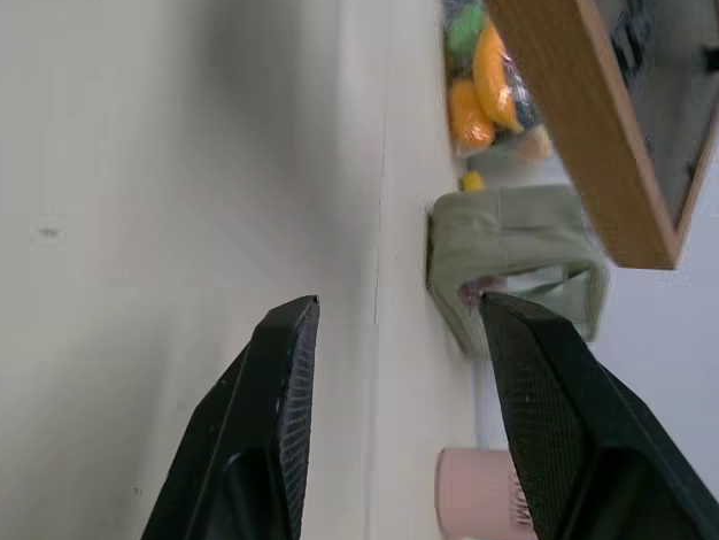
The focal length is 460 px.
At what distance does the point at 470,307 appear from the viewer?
1.507 ft

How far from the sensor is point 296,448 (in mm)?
72

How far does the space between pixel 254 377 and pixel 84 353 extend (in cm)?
6.8

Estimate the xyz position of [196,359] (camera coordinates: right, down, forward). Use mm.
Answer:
(-53, 29, 147)

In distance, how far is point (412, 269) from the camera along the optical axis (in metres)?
0.413

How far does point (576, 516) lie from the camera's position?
2.53 inches

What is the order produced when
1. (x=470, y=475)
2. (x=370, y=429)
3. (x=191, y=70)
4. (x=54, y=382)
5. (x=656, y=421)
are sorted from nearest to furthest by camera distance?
(x=656, y=421), (x=54, y=382), (x=191, y=70), (x=370, y=429), (x=470, y=475)

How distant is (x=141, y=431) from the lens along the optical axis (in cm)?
12.4

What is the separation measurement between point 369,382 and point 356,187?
0.127 metres

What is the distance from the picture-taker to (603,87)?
5.01 inches

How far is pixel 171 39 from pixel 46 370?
11.5cm

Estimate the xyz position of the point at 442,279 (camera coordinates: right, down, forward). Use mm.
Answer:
(80, 9, 436)

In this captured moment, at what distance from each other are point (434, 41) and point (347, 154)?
1.234 feet

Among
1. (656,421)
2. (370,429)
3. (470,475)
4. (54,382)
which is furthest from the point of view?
(470,475)

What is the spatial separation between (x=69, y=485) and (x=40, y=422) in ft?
0.056

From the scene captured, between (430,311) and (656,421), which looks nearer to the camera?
(656,421)

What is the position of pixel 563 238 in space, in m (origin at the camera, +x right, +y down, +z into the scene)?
(0.184, -0.029, 0.408)

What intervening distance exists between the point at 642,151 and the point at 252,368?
0.146m

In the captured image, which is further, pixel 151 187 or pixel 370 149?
pixel 370 149

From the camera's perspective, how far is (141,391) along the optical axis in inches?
4.94

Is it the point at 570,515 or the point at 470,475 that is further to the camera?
the point at 470,475

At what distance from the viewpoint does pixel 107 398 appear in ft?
0.379

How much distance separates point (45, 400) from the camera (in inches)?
4.00
